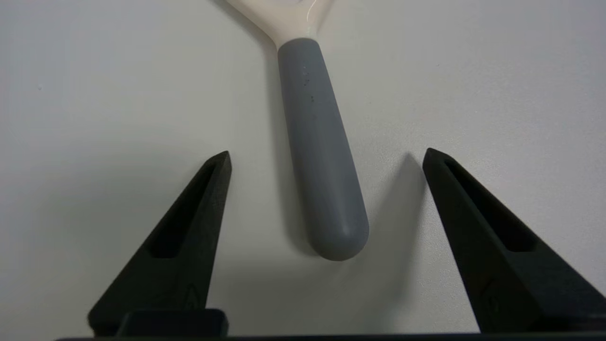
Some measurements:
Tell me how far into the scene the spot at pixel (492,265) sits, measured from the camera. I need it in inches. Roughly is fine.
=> Its depth is about 3 in.
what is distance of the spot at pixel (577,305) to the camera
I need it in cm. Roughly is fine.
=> About 6 cm from the camera.
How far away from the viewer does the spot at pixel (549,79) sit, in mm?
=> Its depth is about 141 mm.
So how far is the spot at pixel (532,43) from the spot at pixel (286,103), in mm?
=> Roughly 122 mm in a straight line.
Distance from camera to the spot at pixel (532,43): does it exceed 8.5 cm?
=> yes
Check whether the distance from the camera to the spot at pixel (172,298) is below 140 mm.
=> yes
